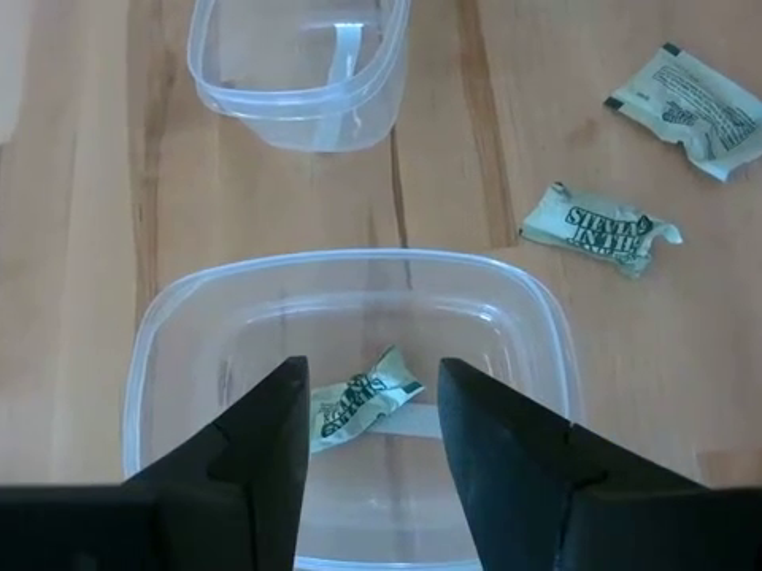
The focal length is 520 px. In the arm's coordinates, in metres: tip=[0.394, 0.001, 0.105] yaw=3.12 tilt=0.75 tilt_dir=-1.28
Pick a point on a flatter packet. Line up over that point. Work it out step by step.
Flatter packet: pixel (699, 111)
Where the gripper would land: (424, 424)
Gap right in the image ~ 0.110 m
Gap up in the image ~ 0.107 m
Image right, in the arm's axes = (cos(yaw), sin(yaw)) = (cos(3.12), sin(3.12)) = (-1.000, 0.022)
Image up, in the arm's axes = (-sin(yaw), cos(yaw)) = (-0.022, -1.000)
Move = gap right * image right + gap up * image up = 0.110 * (-1.000, 0.022) + 0.107 * (-0.022, -1.000) = (-0.112, -0.105) m
New position = tip + move = (0.394, 0.001) + (-0.112, -0.105) = (0.282, -0.104) m
Distance to move = sqrt((-0.112)**2 + (-0.105)**2) = 0.154 m
Lined up before moving (within 0.02 m)? 0.154 >= 0.02, so no
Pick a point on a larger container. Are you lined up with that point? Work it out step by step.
Larger container: pixel (326, 306)
Where the gripper would land: (424, 424)
Gap right in the image ~ -0.037 m
Gap up in the image ~ 0.048 m
Image right, in the arm's axes = (cos(yaw), sin(yaw)) = (cos(3.12), sin(3.12)) = (-1.000, 0.022)
Image up, in the arm's axes = (-sin(yaw), cos(yaw)) = (-0.022, -1.000)
Move = gap right * image right + gap up * image up = -0.037 * (-1.000, 0.022) + 0.048 * (-0.022, -1.000) = (0.036, -0.049) m
New position = tip + move = (0.394, 0.001) + (0.036, -0.049) = (0.430, -0.048) m
Distance to move = sqrt(0.036**2 + (-0.049)**2) = 0.061 m
Lined up (within 0.02 m)? 0.061 >= 0.02, so no
